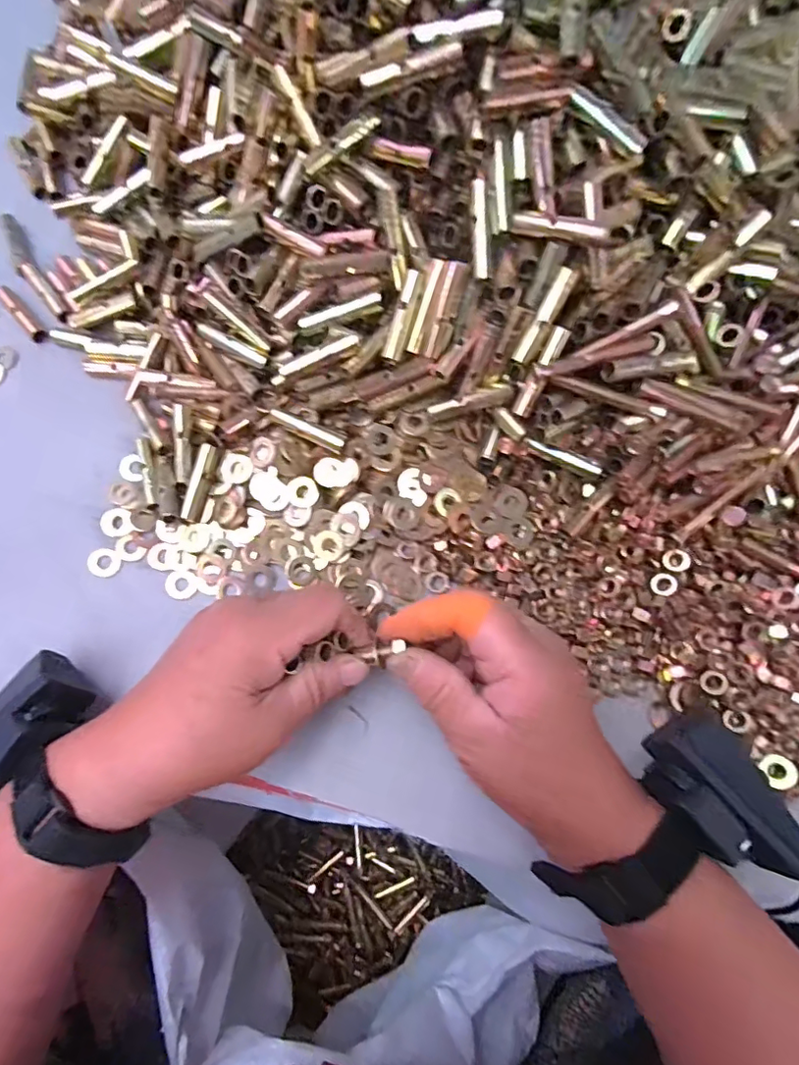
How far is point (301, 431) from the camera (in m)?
0.298
